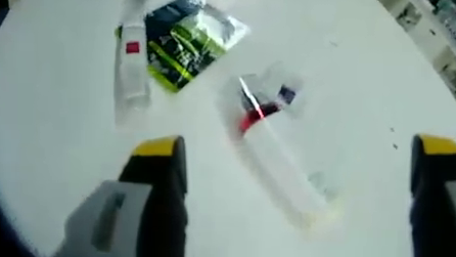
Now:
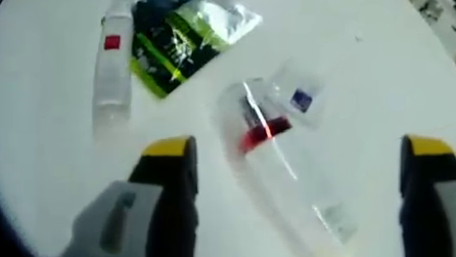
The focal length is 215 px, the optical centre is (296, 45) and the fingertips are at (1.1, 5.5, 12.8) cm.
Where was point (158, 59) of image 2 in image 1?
[169, 62]
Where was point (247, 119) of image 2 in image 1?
[245, 107]
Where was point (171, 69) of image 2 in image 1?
[180, 69]
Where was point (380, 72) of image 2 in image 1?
[356, 73]
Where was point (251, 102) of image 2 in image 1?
[247, 93]
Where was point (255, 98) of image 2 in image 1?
[250, 91]
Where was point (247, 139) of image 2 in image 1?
[247, 120]
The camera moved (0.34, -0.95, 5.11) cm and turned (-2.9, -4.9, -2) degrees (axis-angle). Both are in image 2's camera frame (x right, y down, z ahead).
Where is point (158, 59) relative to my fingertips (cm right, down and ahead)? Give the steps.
Match in image 1: (169, 62)
Lens distortion: large, but it mostly cancels out here
Corrected for the turn = (169, 62) rotated by (2.9, 4.9, 2) degrees = (193, 47)
Parallax in x = 193 - 158 = 35 px
Pixels from centre = 193 - 296 = -103 px
Depth = (focal length * move right - pixels from centre * move ahead) / parallax = (215 * 0.34 - (-103) * 5.11) / 35 = (73.1 - (-526.33)) / 35 = 599.43 / 35 = 17.1 cm
Right of the camera ≈ -12.8 cm
Down from the camera ≈ 1.3 cm
From the fingertips = (right, down, depth) - fingertips = (-12.8, 1.3, 17.1) - (1.1, 5.5, 12.8) = (-13.9, -4.2, 4.3) cm
Between the fingers? no
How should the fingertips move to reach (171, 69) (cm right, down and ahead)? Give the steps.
Match in image 1: (180, 69)
Lens distortion: large, but it mostly cancels out here
Corrected for the turn = (180, 69) rotated by (2.9, 4.9, 2) degrees = (203, 54)
Parallax in x = 203 - 171 = 32 px
Pixels from centre = 203 - 296 = -93 px
Depth = (focal length * move right - pixels from centre * move ahead) / parallax = (215 * 0.34 - (-93) * 5.11) / 32 = (73.1 - (-475.23)) / 32 = 548.33 / 32 = 17.1 cm
Right of the camera ≈ -11.4 cm
Down from the camera ≈ 2.1 cm
From the fingertips = (right, down, depth) - fingertips = (-11.4, 2.1, 17.1) - (1.1, 5.5, 12.8) = (-12.5, -3.4, 4.3) cm
Between the fingers? no
